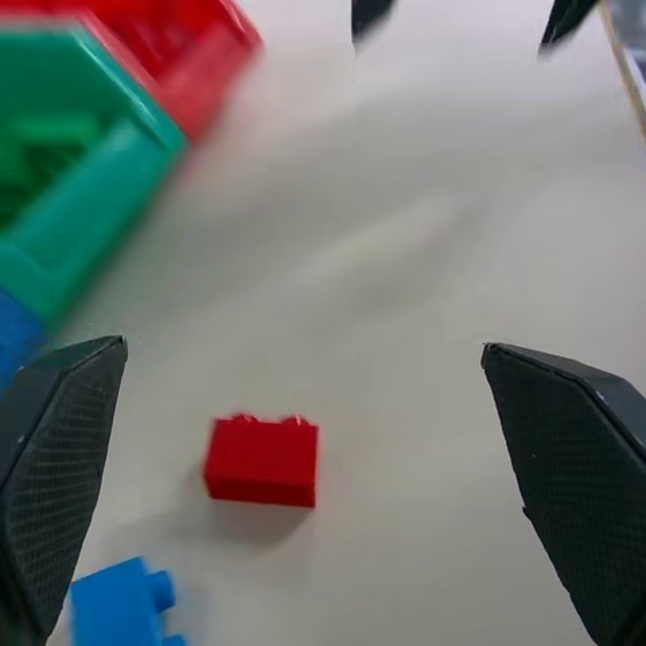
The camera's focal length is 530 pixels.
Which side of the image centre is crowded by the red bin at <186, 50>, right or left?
left
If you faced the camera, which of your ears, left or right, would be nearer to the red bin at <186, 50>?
right
